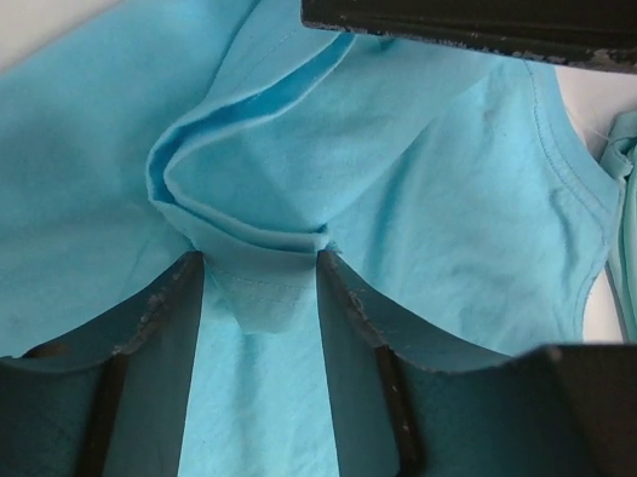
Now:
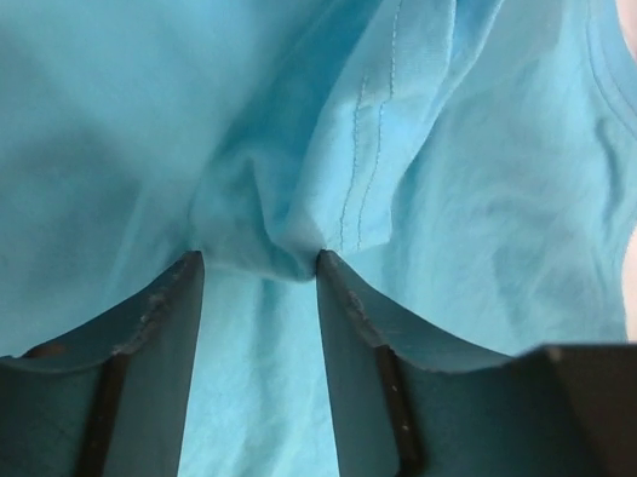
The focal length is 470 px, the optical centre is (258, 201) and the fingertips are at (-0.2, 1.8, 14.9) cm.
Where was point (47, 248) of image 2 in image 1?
[54, 310]
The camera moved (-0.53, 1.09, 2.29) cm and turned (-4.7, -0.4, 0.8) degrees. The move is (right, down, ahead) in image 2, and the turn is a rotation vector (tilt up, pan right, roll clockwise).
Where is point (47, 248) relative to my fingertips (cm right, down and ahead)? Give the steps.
In image 1: (54, 310)
Lens distortion: small
With the camera's turn undone = (54, 310) rotated by (4.7, 0.4, -0.8) degrees = (62, 273)
Disparity in y = 273 - 248 = 25 px
Pixels from centre = 273 - 201 = 72 px
Depth = (focal length · move down - pixels from centre · move ahead) / disparity = (470 · 1.09 - 72 · 2.29) / 25 = (512.3 - 164.88) / 25 = 347.42 / 25 = 13.9 cm
Right of the camera = (x - centre x) · depth / focal length = (47 - 258) · 13.9 / 470 = -6.2 cm
Down from the camera = (y - centre y) · depth / focal length = (248 - 201) · 13.9 / 470 = 1.4 cm
From the fingertips = (right, down, depth) - fingertips = (-6.2, 1.4, 13.9) - (-0.2, 1.8, 14.9) = (-6.0, -0.4, -1.0) cm
Between the fingers? no
